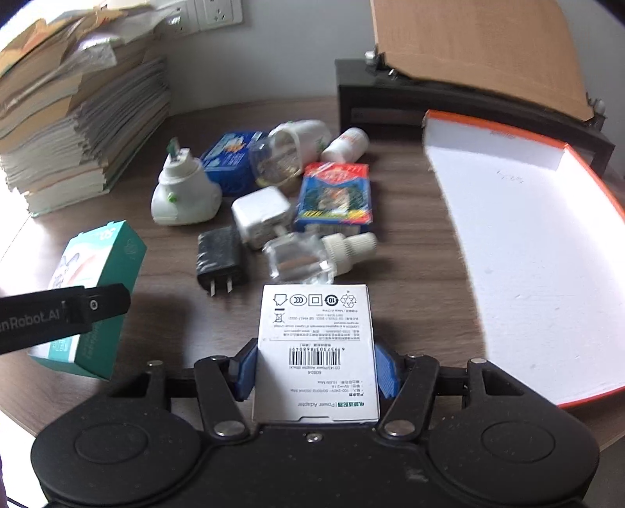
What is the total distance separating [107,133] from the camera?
0.285 metres

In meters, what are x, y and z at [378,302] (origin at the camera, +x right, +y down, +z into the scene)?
(0.043, 0.019, 0.191)

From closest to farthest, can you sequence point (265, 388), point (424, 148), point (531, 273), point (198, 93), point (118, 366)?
point (265, 388)
point (118, 366)
point (531, 273)
point (424, 148)
point (198, 93)

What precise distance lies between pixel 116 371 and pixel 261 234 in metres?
0.150

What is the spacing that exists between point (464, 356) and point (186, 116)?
0.586m

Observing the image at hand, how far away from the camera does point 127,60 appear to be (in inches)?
12.16

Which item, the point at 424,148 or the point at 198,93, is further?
the point at 198,93

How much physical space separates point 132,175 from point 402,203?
356mm

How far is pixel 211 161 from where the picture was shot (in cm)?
26.2

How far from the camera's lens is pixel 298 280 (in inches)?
7.13

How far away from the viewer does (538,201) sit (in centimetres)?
24.8

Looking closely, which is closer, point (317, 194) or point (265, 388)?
point (265, 388)

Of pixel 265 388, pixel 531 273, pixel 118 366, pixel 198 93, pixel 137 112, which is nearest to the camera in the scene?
pixel 265 388

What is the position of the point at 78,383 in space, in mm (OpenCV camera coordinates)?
(-179, 84, 155)

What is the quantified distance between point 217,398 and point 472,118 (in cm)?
37.7

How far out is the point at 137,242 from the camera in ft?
0.554

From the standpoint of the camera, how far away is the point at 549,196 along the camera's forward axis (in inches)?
9.99

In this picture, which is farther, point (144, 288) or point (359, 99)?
point (359, 99)

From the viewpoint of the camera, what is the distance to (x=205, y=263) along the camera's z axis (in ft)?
0.635

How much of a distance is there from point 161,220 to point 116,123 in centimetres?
22.6

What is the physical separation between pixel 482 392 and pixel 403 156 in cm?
30.0

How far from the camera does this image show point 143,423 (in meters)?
0.051

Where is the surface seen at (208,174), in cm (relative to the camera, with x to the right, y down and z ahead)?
(-10.2, -9.5, 25.5)
